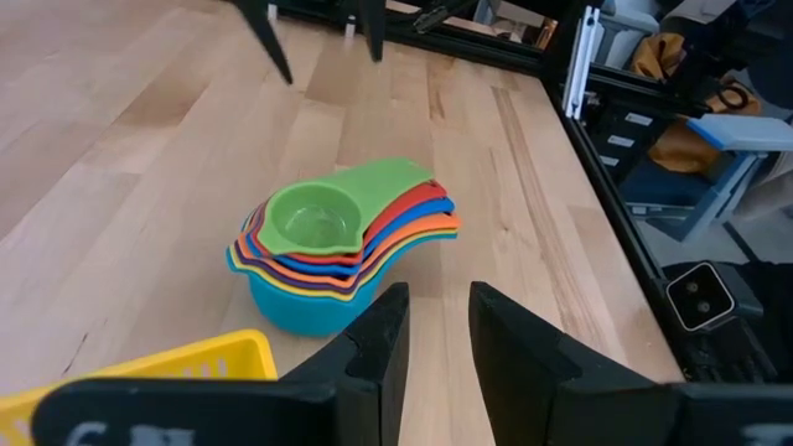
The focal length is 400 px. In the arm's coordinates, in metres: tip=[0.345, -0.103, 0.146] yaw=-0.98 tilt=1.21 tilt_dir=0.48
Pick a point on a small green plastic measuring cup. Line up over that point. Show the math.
Small green plastic measuring cup: at (324, 209)
Spot straight below the gripper: below the picture
Error right in the picture ≈ -0.036 m
Error up in the picture ≈ 0.115 m
Picture right, in the arm's axes = (cos(yaw), sin(yaw)) = (cos(-0.98), sin(-0.98)) = (0.557, -0.830)
Picture up, in the arm's axes = (-sin(yaw), cos(yaw)) = (0.830, 0.557)
Move = error right × picture right + error up × picture up = -0.036 × (0.557, -0.830) + 0.115 × (0.830, 0.557) = (0.075, 0.094) m
Goal = tip + move = (0.345, -0.103) + (0.075, 0.094) = (0.420, -0.009) m
Length of the move = √(0.075² + 0.094²) = 0.120 m
Lined up before moving (within 0.02 m)? 0.120 ≥ 0.02, so no
